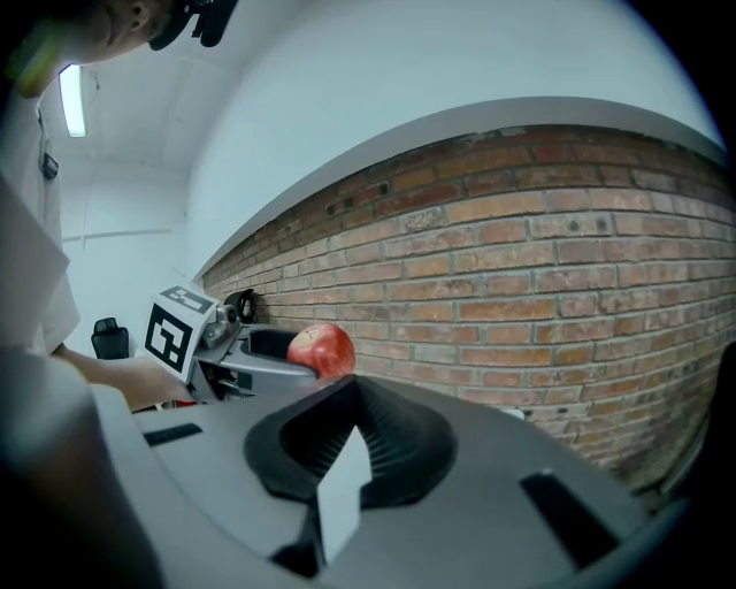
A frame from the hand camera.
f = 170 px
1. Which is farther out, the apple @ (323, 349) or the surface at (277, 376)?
The apple @ (323, 349), it's more distant.
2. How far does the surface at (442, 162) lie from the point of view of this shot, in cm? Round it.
About 35cm.
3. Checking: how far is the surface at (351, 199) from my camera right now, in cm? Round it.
Maybe 49cm.
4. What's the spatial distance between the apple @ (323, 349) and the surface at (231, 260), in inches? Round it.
Estimated: 50in.
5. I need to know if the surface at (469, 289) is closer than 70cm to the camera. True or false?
True.
